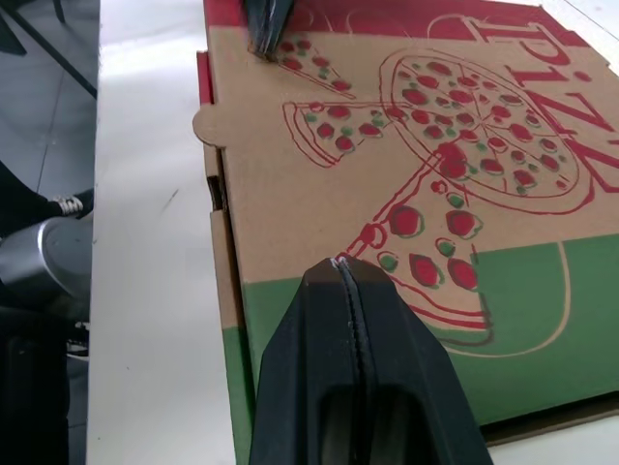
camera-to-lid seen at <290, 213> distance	0.115 m
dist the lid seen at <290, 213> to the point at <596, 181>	0.120 m
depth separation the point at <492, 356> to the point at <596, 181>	0.043 m
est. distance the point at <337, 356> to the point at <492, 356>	0.061 m
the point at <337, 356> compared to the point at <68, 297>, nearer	The point at <337, 356>
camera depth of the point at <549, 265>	0.118 m
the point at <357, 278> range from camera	0.078 m
